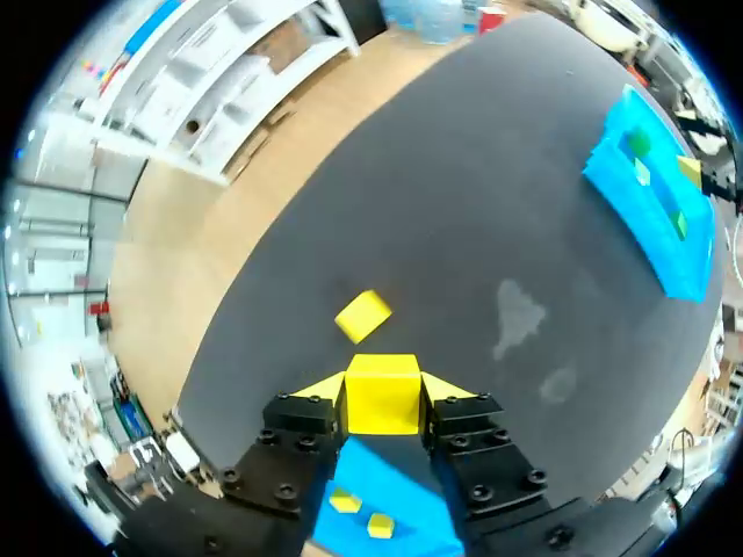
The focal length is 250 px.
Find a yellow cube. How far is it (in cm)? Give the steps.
Position in the image: (367, 312)
Opposite edges: (351, 302), (375, 329)
Apparent size = sqrt((375 - 351)**2 + (329 - 302)**2) = 36 px
Actual size ~ 3.1 cm
Depth = focal length * actual size / apparent size = 250 * 3.1 / 36 = 21.5 cm
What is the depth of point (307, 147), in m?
1.03
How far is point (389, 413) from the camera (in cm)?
10.8
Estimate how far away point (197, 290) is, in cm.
116.7
